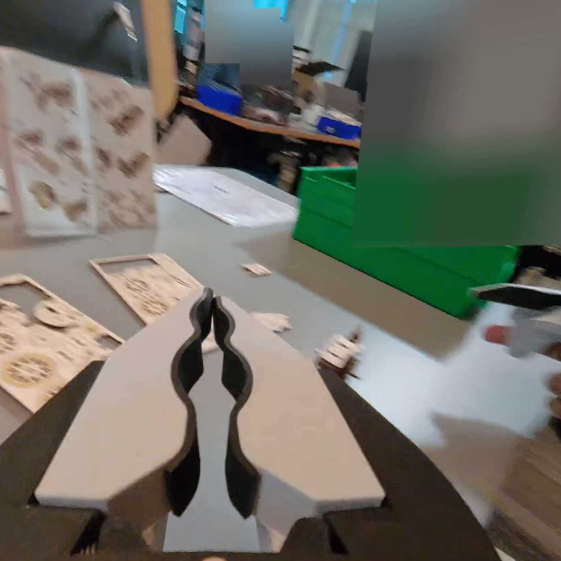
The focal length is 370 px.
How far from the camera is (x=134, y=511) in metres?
0.057

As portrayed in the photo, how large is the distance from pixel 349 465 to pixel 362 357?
301mm

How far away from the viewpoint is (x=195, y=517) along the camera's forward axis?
0.563ft

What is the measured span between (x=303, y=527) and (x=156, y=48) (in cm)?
56.5

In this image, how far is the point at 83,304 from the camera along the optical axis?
29.7cm

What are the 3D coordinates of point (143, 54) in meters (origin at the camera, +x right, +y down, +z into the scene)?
(-0.172, -0.270, 0.470)

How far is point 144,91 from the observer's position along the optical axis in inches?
17.82

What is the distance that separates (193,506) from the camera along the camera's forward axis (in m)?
0.176

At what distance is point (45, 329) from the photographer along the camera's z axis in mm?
250

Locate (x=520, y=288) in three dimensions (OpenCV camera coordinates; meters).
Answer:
(0.180, 0.011, 0.322)

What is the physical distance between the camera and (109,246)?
405 millimetres

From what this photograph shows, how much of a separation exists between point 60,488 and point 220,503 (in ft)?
0.502

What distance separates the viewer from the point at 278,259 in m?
0.521

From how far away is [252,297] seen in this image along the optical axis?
15.86 inches

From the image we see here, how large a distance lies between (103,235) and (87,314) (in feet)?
0.548

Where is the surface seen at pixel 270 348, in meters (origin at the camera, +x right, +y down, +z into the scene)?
(-0.004, 0.020, 0.101)
